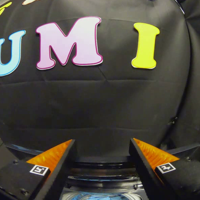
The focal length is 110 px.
Query: How far off is point 70,117 from whoever took this picture? No need to be exact.
Result: It's 25 in away.
Query: Check whether point 127,41 lies at a greater depth than point 67,110. Answer yes or no.
Result: no
Query: Depth reading at point 156,93? No need to be exact.
Result: Looks like 24 in.
Query: Using depth, how far is point 38,131 from point 70,117? No need to be exact.
Result: Close to 12 in.
Query: How far is point 190,60 from me, looking through this camera? No need to be exact.
Result: That's 20 in.
